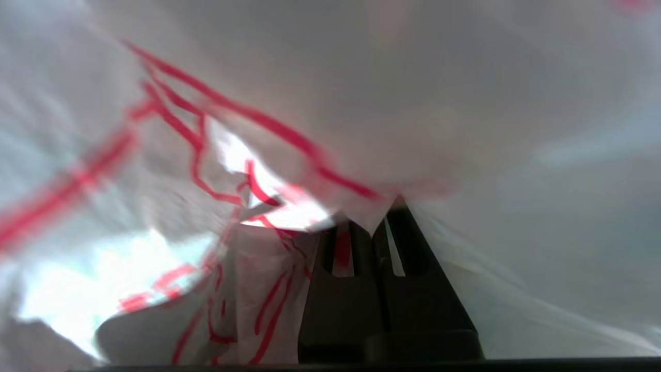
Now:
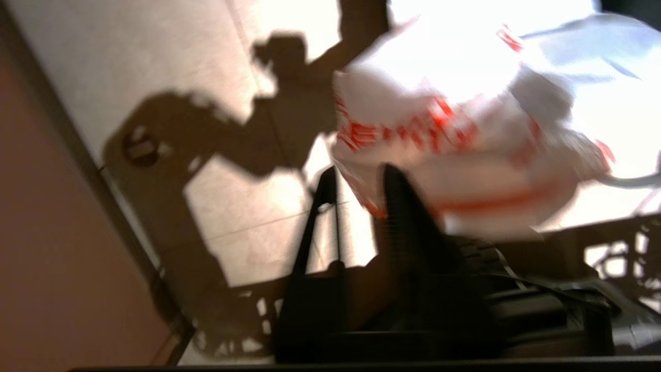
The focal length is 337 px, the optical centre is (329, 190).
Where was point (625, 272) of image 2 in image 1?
out of view
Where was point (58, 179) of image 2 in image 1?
out of view
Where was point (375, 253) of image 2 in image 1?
out of view
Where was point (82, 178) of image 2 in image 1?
out of view
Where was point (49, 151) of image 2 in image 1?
out of view
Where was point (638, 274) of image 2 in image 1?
out of view
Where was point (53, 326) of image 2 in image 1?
out of view
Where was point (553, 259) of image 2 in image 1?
out of view
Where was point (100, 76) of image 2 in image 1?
out of view
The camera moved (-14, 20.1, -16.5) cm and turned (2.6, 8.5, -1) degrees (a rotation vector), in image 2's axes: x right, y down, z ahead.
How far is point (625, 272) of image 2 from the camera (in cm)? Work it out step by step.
In image 1: out of view, so can't triangulate
Depth ≈ 57.7 cm
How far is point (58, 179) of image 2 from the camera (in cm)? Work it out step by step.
In image 1: out of view, so can't triangulate
Depth ≈ 50.9 cm
